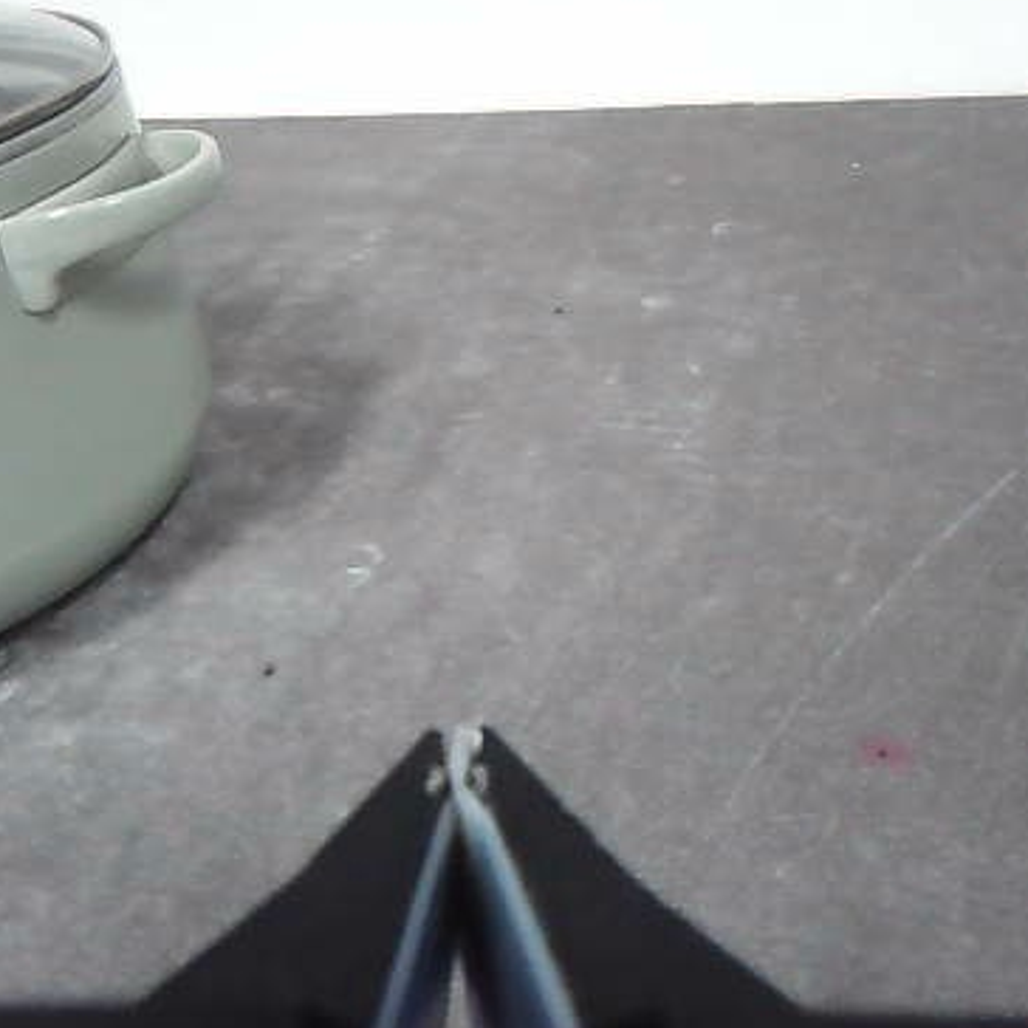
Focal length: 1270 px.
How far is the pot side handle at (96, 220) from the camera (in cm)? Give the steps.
Physical span: about 6.4 cm
Edge pixels: (12, 274), (215, 145)
Span in the image = sqrt((215 - 12)^2 + (274 - 145)^2) = 241 px
Depth = focal length * physical span / span in the image = 1270 * 6.4 / 241 = 33.7 cm
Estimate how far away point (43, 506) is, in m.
0.339
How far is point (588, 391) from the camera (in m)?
0.463
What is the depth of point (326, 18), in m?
0.782
